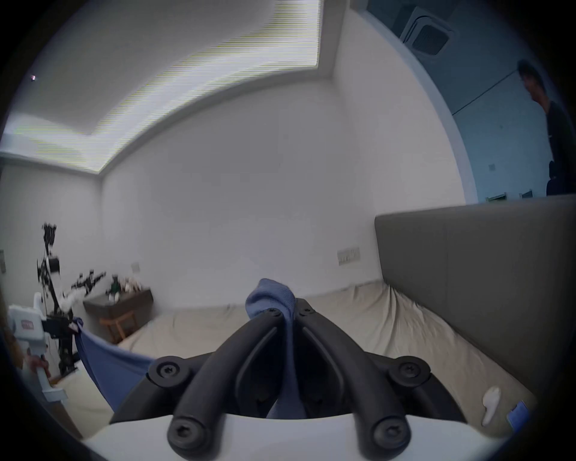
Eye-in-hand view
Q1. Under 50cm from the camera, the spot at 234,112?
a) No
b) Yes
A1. a

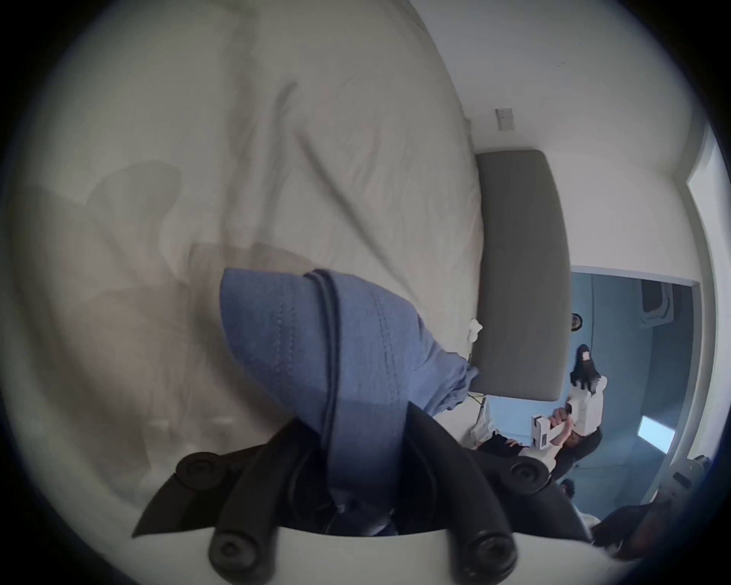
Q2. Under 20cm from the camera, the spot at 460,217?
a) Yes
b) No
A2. b

